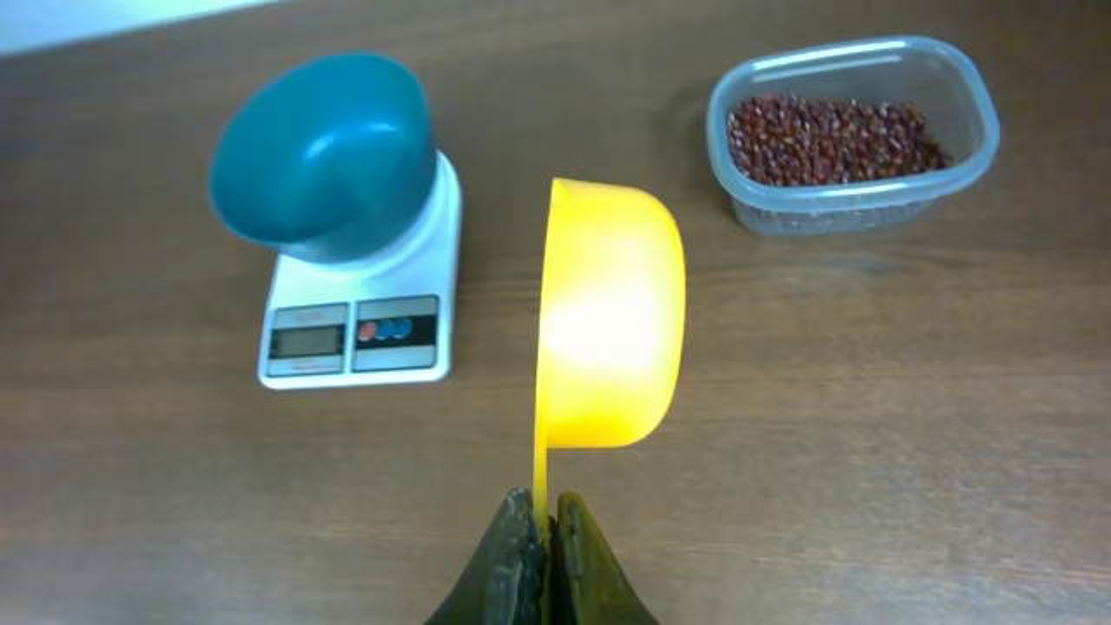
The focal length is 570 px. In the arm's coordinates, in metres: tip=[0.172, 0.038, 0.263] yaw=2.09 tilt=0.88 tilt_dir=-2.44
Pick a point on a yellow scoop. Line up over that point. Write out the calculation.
Yellow scoop: at (615, 275)
Spot straight below the gripper: (645, 555)
Error right in the image ≈ 0.013 m, after correcting for the viewing angle (in raw pixels, the point is left of the landing spot)
Error up in the image ≈ 0.041 m
Image right, in the arm's axes = (cos(yaw), sin(yaw)) = (cos(2.09), sin(2.09)) = (-0.496, 0.868)
Image up, in the arm's axes = (-sin(yaw), cos(yaw)) = (-0.868, -0.496)
Move = error right · image right + error up · image up = 0.013 · (-0.496, 0.868) + 0.041 · (-0.868, -0.496) = (-0.042, -0.009) m
New position = tip + move = (0.172, 0.038) + (-0.042, -0.009) = (0.130, 0.029) m
Distance to move = √((-0.042)² + (-0.009)²) = 0.043 m
Lined up to begin with (within 0.02 m)? 0.043 ≥ 0.02, so no
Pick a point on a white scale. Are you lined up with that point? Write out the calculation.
White scale: at (360, 313)
Spot straight below the gripper: (645, 555)
Error right in the image ≈ -0.205 m
Error up in the image ≈ 0.168 m
Image right, in the arm's axes = (cos(yaw), sin(yaw)) = (cos(2.09), sin(2.09)) = (-0.496, 0.868)
Image up, in the arm's axes = (-sin(yaw), cos(yaw)) = (-0.868, -0.496)
Move = error right · image right + error up · image up = -0.205 · (-0.496, 0.868) + 0.168 · (-0.868, -0.496) = (-0.044, -0.261) m
New position = tip + move = (0.172, 0.038) + (-0.044, -0.261) = (0.128, -0.223) m
Distance to move = √((-0.044)² + (-0.261)²) = 0.265 m
Lined up (within 0.02 m)? 0.265 ≥ 0.02, so no
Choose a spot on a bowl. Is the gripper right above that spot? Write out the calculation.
Bowl: at (915, 70)
Spot straight below the gripper: (645, 555)
Error right in the image ≈ 0.197 m
Error up in the image ≈ 0.293 m
Image right, in the arm's axes = (cos(yaw), sin(yaw)) = (cos(2.09), sin(2.09)) = (-0.496, 0.868)
Image up, in the arm's axes = (-sin(yaw), cos(yaw)) = (-0.868, -0.496)
Move = error right · image right + error up · image up = 0.197 · (-0.496, 0.868) + 0.293 · (-0.868, -0.496) = (-0.352, 0.026) m
New position = tip + move = (0.172, 0.038) + (-0.352, 0.026) = (-0.180, 0.064) m
Distance to move = √((-0.352)² + 0.026²) = 0.353 m
Lined up (within 0.02 m)? 0.353 ≥ 0.02, so no
